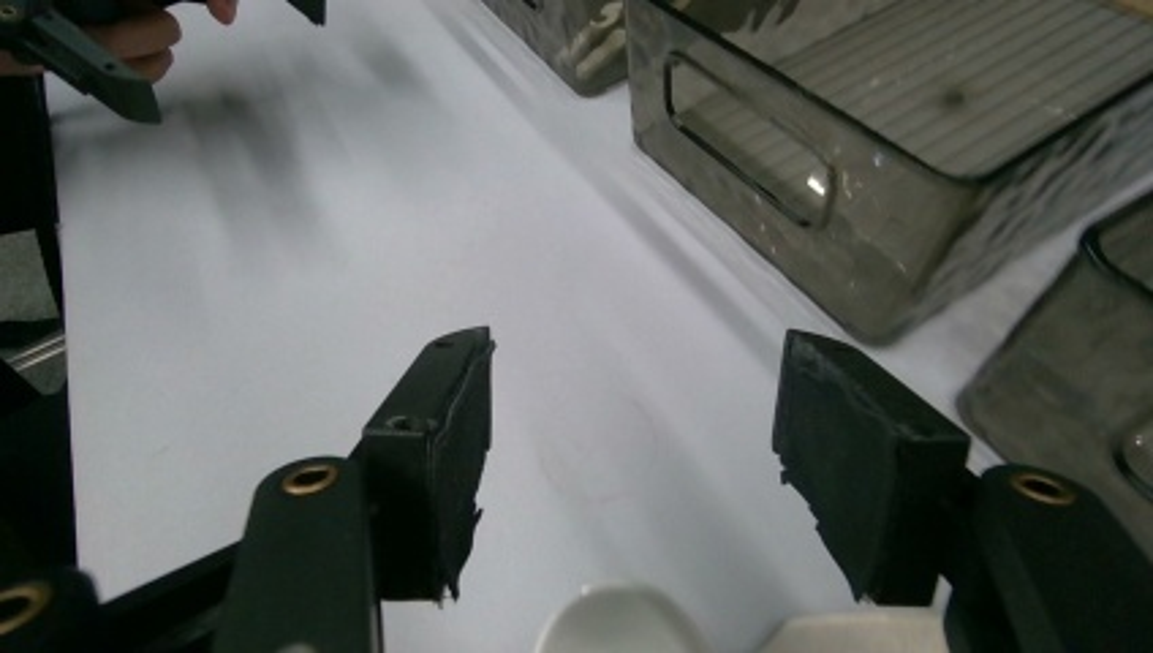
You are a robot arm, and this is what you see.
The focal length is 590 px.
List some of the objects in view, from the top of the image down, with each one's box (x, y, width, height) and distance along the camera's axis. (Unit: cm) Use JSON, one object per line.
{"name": "gray transparent plastic bin", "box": [625, 0, 528, 343], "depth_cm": 15.2}
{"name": "gray transparent plastic bin", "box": [957, 196, 196, 362], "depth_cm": 14.4}

